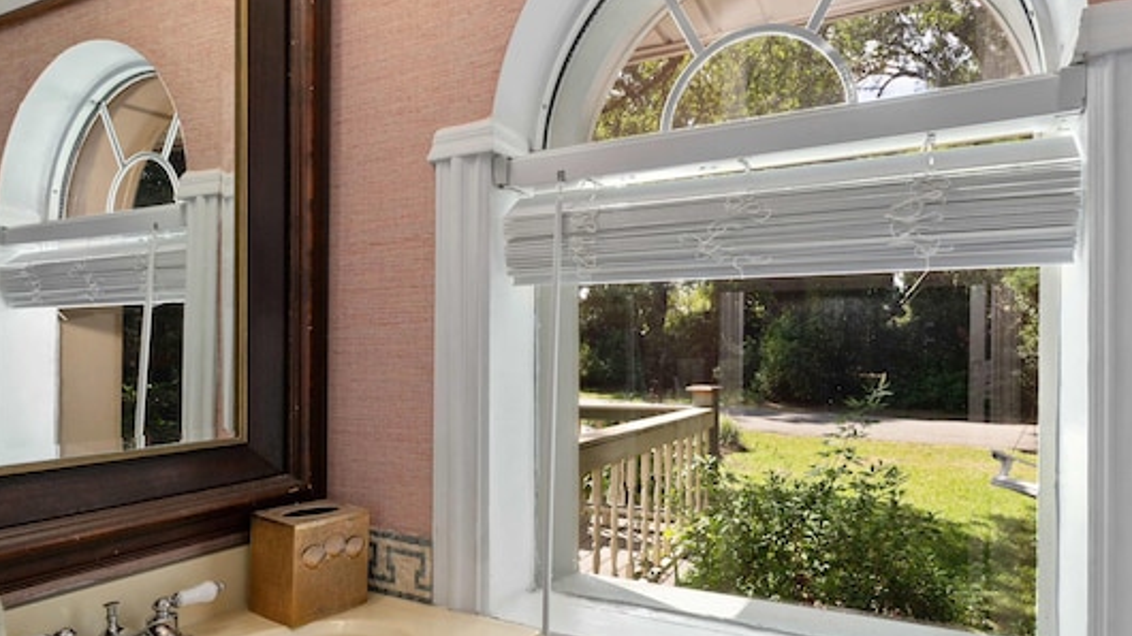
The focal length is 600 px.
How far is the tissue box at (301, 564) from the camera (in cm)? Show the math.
Edge pixels: (307, 502), (307, 624)
Actual span ≈ 20.3 cm
Span in pixels = 624 − 502 = 122 px
Depth = focal length × actual span / span in pixels = 600 × 20.3 / 122 = 99.8 cm
